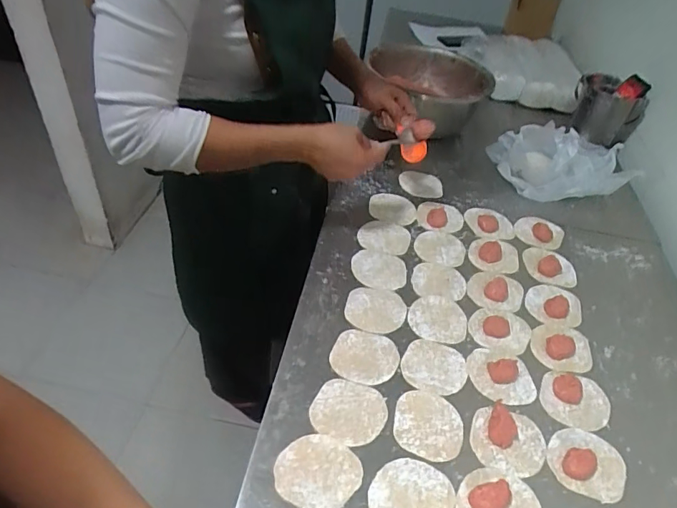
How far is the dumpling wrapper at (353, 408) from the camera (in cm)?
56.4
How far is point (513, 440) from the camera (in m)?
0.55
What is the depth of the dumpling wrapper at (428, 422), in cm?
56.2
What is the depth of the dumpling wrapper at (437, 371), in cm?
62.2
